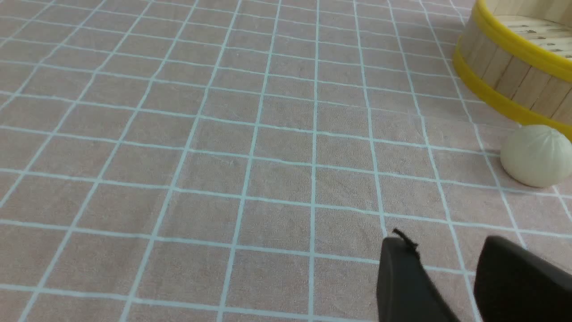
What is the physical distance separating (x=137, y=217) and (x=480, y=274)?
8.22 inches

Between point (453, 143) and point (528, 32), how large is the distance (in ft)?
0.766

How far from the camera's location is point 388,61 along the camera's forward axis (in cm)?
46.7

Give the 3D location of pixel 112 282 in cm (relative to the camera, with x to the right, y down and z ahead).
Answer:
(-9.7, 6.4, 22.3)

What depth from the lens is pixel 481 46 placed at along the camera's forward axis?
1.316 ft

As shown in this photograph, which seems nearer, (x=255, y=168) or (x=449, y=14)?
(x=255, y=168)

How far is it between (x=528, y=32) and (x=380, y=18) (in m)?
0.183

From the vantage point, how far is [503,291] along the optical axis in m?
0.101

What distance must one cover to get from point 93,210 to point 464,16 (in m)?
0.580

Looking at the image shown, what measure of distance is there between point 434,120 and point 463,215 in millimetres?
120

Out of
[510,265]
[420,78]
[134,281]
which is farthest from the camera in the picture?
[420,78]

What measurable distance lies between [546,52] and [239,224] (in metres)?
0.294

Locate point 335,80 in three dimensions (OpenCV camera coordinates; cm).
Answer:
(4.8, -8.9, 42.0)

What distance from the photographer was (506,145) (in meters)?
0.337

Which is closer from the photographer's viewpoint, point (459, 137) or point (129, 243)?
point (129, 243)

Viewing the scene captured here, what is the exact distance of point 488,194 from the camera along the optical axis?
12.83 inches

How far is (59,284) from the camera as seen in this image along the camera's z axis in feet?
0.713

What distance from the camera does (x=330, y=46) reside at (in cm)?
47.4

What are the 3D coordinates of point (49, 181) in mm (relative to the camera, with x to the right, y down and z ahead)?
(-157, 10, 265)

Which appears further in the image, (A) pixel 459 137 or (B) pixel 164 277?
(A) pixel 459 137

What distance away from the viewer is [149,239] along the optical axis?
0.247m

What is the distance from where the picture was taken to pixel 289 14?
0.522 meters

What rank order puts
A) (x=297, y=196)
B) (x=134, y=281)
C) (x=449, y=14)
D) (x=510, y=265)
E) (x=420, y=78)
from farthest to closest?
(x=449, y=14) → (x=420, y=78) → (x=297, y=196) → (x=134, y=281) → (x=510, y=265)
